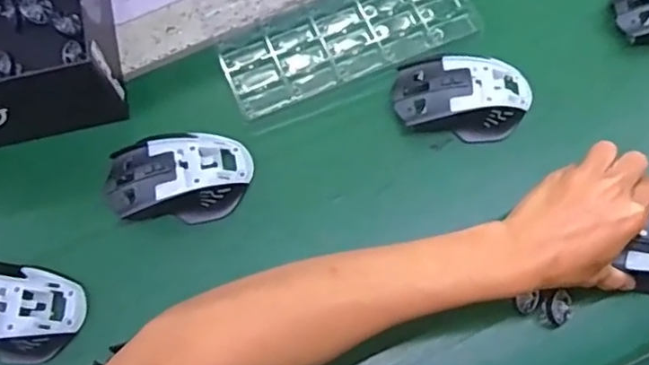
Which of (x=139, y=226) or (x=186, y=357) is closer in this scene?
(x=186, y=357)

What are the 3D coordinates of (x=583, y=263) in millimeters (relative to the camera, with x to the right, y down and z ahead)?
(173, 54, 403)

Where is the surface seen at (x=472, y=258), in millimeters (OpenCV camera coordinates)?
(96, 50, 392)

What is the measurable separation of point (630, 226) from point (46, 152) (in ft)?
1.499

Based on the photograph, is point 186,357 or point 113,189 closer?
point 186,357

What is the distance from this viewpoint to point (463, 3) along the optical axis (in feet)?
1.823

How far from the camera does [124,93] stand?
0.533 meters

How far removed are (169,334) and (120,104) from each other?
0.815 ft

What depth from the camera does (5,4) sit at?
55.9cm

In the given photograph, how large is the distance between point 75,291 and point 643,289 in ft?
1.465

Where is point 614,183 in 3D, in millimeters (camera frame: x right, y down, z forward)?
(194, 1, 409)

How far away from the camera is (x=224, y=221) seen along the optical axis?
1.678 ft

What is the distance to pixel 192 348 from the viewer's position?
34.1 cm

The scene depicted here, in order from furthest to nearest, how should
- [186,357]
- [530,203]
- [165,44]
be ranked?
1. [165,44]
2. [530,203]
3. [186,357]

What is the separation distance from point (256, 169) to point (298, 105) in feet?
0.218

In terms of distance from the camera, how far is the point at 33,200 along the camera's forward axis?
516 mm

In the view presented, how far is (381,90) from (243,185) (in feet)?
0.470

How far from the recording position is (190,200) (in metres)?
0.488

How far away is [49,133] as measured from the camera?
0.527m

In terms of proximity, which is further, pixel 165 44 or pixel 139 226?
pixel 165 44

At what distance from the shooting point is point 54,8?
0.563 metres

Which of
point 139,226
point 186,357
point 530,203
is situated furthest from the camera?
point 139,226

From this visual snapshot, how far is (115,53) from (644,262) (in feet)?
1.523
